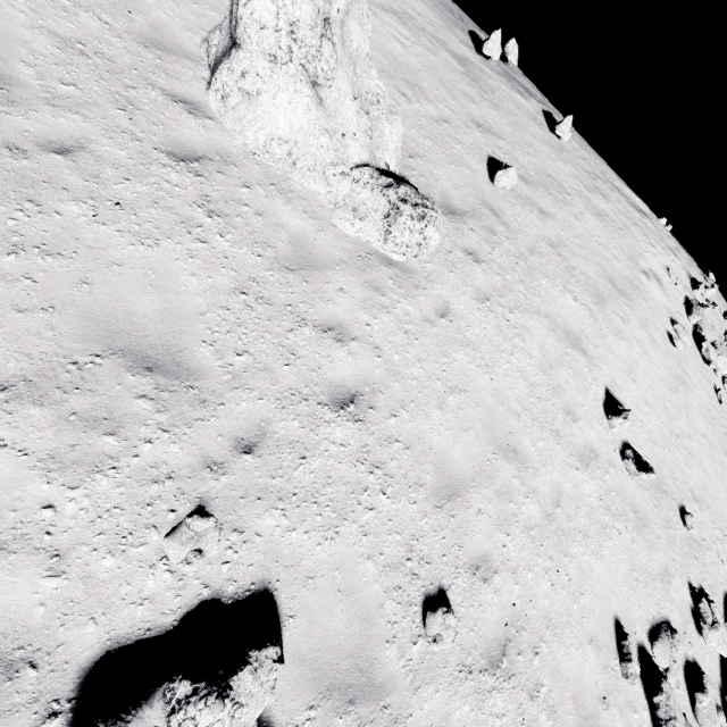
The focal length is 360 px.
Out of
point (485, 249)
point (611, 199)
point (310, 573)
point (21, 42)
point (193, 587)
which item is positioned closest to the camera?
point (193, 587)

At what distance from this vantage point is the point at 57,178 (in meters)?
4.14

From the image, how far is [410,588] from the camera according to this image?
4664 millimetres

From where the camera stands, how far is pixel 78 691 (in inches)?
112

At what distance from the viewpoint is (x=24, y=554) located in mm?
2943

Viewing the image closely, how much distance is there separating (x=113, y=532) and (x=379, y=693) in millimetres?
3345

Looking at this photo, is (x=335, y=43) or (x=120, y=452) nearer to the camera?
(x=120, y=452)

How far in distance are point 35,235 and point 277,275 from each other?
2626mm

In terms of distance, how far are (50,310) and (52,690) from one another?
3226 millimetres

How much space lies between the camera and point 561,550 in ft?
21.3

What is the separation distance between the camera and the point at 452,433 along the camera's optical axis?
5977mm

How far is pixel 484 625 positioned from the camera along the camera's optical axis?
5102 millimetres

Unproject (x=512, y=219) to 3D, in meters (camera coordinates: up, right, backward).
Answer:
(3.80, 3.95, -9.62)

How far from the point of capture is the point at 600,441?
8.36m

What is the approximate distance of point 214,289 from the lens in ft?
15.2

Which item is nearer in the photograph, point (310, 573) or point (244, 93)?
point (310, 573)

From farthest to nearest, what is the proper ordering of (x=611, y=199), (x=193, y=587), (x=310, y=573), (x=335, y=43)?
(x=611, y=199) > (x=335, y=43) > (x=310, y=573) > (x=193, y=587)

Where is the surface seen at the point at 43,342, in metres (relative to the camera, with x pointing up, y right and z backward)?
(0.20, -3.08, -3.50)

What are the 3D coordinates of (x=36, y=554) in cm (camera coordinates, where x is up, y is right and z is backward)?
(-157, -268, -298)

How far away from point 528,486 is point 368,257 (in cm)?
502

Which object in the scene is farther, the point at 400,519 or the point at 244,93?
the point at 244,93

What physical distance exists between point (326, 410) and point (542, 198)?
10.2 metres

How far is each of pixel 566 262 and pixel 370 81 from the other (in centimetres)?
704
